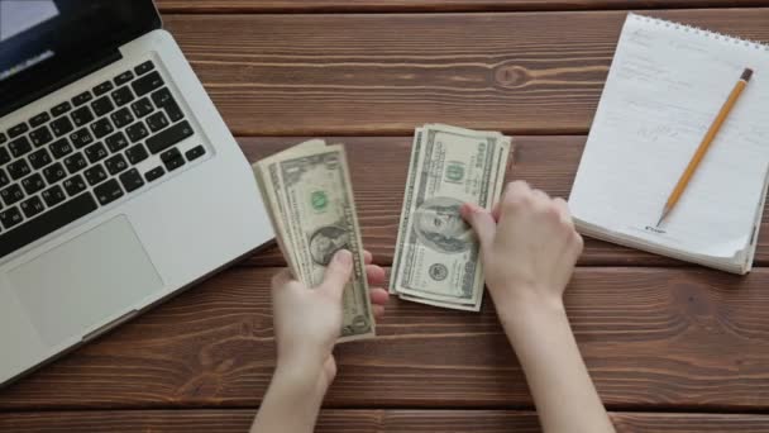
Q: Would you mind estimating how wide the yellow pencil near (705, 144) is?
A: 0.7 centimetres
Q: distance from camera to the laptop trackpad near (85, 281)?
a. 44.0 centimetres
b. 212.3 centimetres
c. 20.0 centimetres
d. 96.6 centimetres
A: d. 96.6 centimetres
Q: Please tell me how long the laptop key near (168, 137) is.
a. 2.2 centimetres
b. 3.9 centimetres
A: b. 3.9 centimetres
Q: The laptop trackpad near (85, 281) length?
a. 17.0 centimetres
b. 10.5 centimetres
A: b. 10.5 centimetres
